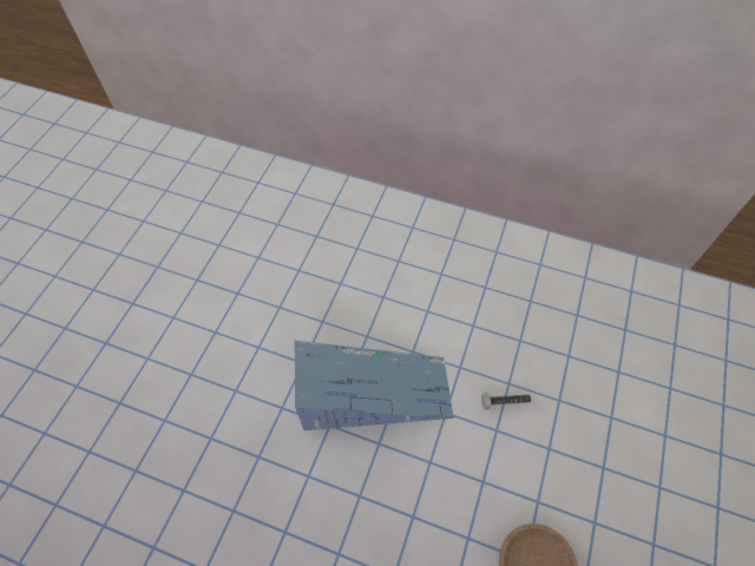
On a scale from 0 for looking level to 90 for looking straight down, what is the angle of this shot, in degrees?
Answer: 58
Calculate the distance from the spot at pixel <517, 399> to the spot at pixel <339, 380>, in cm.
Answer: 16.5
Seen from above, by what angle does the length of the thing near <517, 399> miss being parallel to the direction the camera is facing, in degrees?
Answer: 87
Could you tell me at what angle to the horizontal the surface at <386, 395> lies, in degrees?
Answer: 24
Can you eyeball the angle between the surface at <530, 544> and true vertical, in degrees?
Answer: 90
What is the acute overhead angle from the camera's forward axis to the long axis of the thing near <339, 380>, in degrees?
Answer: 85
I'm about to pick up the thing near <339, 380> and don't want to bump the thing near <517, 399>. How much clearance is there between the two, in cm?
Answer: 2.8
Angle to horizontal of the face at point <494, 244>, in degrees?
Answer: 0
